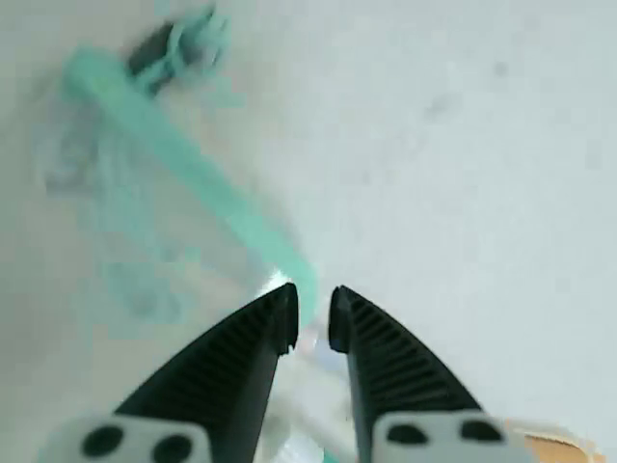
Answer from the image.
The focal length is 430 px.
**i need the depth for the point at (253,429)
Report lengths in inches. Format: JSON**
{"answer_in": 4.0}

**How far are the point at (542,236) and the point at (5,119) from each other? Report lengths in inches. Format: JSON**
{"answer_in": 10.2}

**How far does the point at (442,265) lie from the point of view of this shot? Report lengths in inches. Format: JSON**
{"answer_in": 8.9}

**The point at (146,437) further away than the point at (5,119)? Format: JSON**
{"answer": false}

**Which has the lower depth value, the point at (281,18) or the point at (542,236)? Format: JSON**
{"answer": "point at (281,18)"}

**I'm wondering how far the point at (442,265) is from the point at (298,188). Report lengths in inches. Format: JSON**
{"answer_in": 3.4}

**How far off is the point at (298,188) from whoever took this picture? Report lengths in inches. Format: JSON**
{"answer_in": 8.1}

